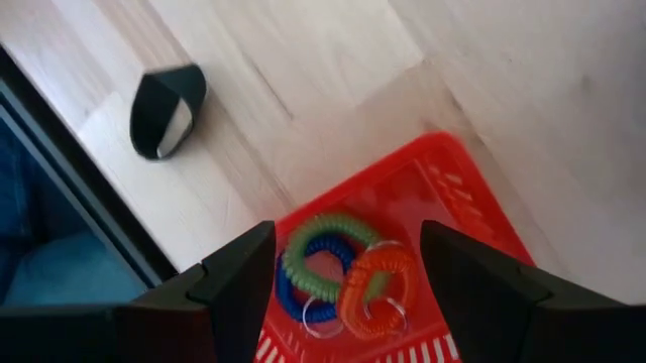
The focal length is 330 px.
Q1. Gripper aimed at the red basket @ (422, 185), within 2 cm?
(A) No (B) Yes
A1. A

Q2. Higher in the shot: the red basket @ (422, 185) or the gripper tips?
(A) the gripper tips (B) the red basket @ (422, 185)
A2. B

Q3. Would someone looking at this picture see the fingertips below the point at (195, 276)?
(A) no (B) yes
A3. A

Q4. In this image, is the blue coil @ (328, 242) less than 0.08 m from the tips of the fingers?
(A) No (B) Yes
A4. B

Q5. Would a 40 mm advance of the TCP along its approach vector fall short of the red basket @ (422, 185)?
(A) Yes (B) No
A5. A

